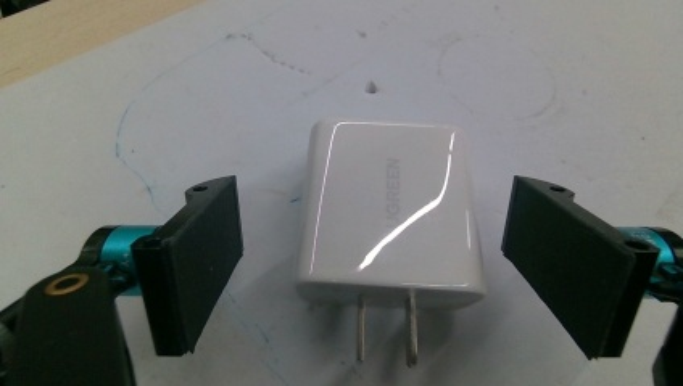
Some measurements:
Let me know the depth of the surface at <306, 66>. [millimeters]
Answer:
148 millimeters
What's the z-distance of the surface at <419, 166> from the camera in millimeters?
Answer:
96 millimeters
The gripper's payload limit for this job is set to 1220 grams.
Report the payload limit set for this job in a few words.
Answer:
1220 grams
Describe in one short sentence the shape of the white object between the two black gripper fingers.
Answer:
It is a roughly square block with rounded corners.
I want to know how far the white UGREEN plug-in charger located at <390, 217> is from the camera. [millimeters]
Answer:
90 millimeters
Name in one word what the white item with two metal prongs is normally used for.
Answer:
Charging
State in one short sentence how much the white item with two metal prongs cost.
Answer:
I can't tell its price from the photo.
If you stretched a string from the surface at <464, 66> straight to the surface at <353, 367>, how long would it be in millimeters?
Answer:
127 millimeters
